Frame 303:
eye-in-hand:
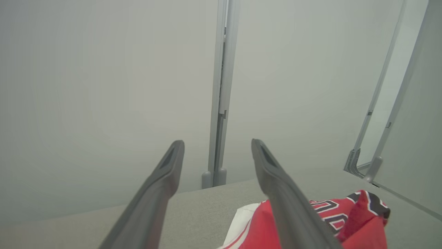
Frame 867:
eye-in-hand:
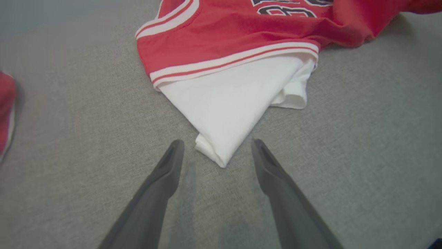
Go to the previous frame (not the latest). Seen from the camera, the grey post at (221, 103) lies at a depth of 62.5 centimetres.
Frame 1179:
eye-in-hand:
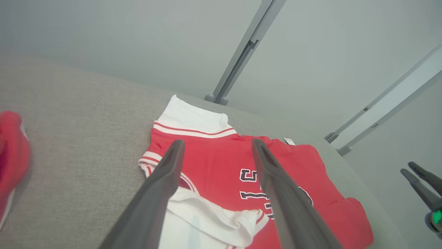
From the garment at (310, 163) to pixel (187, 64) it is 48.0 centimetres.
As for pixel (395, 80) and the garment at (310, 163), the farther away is pixel (395, 80).
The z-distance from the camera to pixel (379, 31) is 68.0 centimetres.
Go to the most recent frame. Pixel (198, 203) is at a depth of 18.8 centimetres.
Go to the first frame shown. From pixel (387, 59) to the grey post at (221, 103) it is 98.6 centimetres.
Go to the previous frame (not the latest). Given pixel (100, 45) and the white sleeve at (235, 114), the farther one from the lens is pixel (100, 45).
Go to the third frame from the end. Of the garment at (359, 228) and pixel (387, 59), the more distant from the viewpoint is pixel (387, 59).
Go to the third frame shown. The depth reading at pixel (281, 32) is 59.5 centimetres.
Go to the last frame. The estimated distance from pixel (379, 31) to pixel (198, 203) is 99.4 centimetres.
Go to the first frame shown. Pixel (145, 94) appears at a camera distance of 49.2 centimetres.
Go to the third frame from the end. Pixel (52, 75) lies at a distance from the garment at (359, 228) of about 65.2 centimetres.
